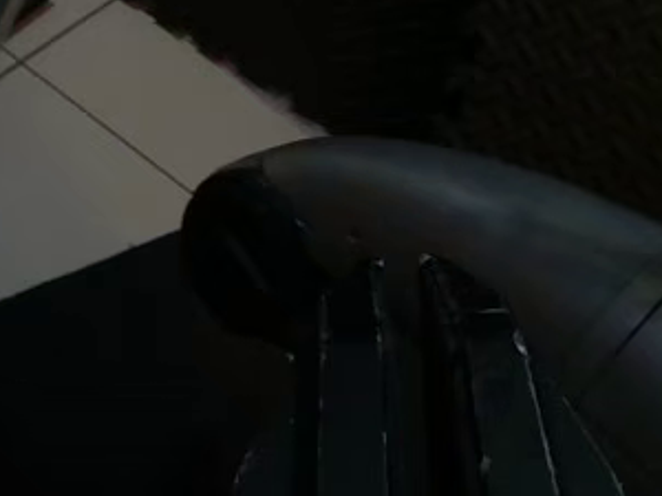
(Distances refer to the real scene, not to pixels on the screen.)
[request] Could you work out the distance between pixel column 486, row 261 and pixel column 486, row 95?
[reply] ~512 mm
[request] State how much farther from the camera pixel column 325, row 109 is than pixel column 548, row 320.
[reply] ~583 mm
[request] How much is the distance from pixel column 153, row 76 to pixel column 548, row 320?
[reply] ~630 mm
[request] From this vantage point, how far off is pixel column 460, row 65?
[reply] ~842 mm
